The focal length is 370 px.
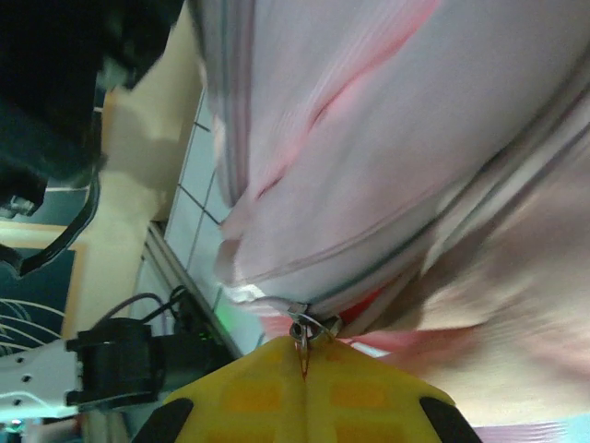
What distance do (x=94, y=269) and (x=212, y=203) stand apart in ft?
1.039

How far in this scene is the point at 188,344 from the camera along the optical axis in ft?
1.360

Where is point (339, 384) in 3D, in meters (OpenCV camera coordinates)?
(0.009, 0.030, 0.069)

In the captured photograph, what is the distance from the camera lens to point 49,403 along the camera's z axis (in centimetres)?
31.9

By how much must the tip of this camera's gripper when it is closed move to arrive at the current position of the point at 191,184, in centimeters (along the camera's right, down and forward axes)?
(-15.6, -9.6, 45.0)

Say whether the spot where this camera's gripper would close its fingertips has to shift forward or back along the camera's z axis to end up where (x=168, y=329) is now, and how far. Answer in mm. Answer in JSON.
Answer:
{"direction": "forward", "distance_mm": 464}

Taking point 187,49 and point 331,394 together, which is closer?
point 331,394

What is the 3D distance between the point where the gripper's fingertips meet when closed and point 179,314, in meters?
0.462

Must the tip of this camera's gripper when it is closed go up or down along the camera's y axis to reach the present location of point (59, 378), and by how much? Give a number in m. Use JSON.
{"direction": "down", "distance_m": 0.107}

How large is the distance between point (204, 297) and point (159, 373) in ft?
0.389

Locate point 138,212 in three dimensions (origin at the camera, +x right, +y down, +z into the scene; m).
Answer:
(-0.280, -0.023, 0.651)

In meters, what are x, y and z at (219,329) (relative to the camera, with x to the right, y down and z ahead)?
(-0.090, 0.124, 0.436)

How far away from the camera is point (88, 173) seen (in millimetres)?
74

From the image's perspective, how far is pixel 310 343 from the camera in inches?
3.20

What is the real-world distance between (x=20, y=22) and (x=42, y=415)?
0.368 meters

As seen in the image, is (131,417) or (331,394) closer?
(331,394)

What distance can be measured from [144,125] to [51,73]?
579 millimetres

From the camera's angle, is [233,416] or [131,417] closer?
[233,416]

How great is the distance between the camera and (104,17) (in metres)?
0.085

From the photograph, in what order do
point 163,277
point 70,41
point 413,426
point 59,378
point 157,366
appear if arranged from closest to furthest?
point 413,426
point 70,41
point 59,378
point 157,366
point 163,277

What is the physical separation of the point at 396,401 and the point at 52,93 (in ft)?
0.278

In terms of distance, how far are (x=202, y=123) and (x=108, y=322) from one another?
0.299 m

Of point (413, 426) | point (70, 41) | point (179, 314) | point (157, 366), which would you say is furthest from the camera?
point (179, 314)

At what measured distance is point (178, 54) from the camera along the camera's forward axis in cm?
57.1

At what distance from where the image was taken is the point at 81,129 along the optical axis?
0.070m

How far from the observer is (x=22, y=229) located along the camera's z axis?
0.559m

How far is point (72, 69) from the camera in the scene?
0.243 feet
